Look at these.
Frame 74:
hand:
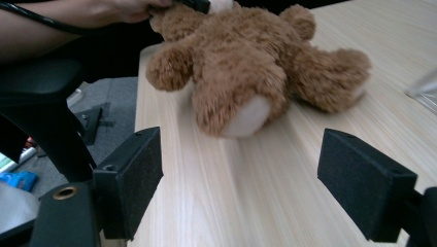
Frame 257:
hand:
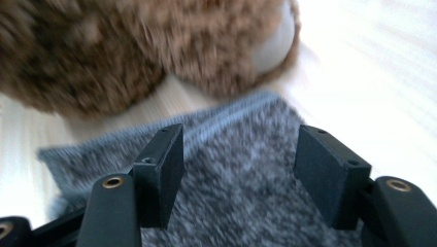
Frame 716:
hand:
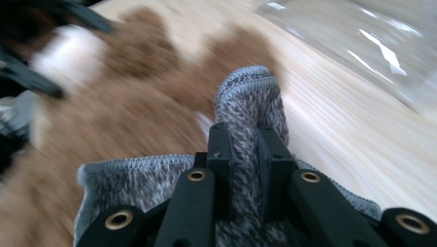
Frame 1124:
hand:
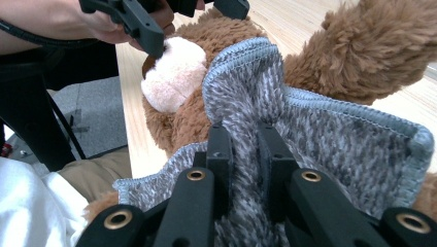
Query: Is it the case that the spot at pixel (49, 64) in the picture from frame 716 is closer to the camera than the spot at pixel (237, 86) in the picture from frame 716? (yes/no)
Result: No.
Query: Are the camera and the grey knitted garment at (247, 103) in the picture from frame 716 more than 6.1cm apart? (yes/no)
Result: Yes.
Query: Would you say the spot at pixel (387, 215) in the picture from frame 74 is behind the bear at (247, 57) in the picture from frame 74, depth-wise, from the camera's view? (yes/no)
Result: No.
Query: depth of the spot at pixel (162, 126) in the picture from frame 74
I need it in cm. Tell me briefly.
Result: Depth: 30.2cm.
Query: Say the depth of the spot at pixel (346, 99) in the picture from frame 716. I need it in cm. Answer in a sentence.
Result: That's 22.4cm.
